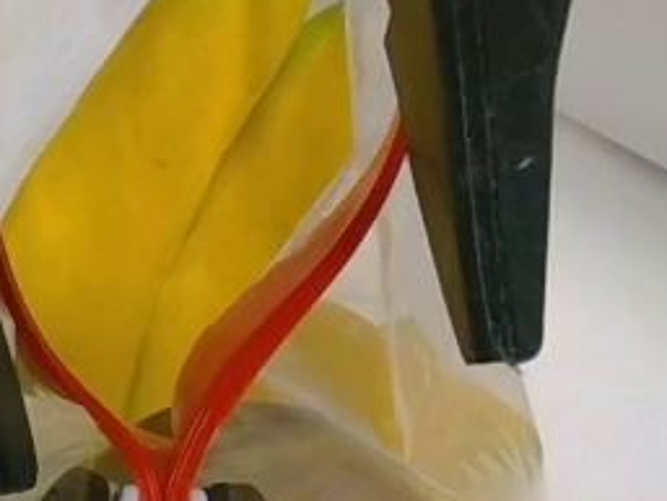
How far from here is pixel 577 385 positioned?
434 mm

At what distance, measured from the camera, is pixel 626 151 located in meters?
0.497

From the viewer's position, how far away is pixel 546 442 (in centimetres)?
41.9

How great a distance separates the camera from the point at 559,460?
0.416 meters

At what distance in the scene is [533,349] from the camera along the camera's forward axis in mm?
138

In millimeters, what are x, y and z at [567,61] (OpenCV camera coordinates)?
(89, -73, 462)

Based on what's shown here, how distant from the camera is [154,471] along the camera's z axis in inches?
4.82

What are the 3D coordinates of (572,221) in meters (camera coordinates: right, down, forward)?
(0.094, -0.010, 0.473)

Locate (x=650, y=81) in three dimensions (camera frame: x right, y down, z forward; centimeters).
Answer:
(11.7, -6.2, 44.8)

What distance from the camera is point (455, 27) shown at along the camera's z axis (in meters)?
0.114

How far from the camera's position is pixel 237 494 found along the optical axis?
0.131 m

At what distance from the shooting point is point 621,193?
19.11 inches

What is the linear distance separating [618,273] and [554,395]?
6.4 cm
